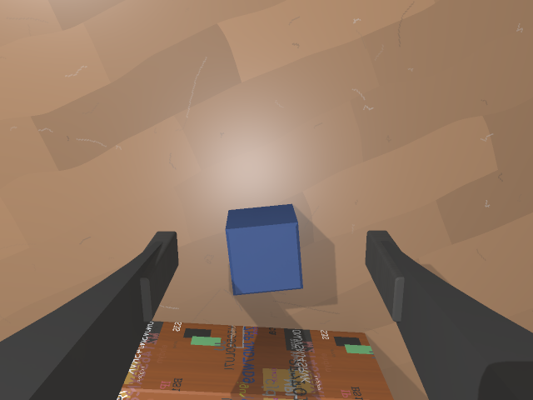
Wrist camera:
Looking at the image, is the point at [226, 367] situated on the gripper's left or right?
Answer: Left
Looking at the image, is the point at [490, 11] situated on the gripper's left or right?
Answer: Right
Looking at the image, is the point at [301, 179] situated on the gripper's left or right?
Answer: Right
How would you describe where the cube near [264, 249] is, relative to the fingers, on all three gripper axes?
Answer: Left by 0.00 metres / down by 0.01 metres / forward by 0.01 metres
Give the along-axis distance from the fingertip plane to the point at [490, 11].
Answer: 0.04 metres
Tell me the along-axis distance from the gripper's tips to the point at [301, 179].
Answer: 0.04 metres
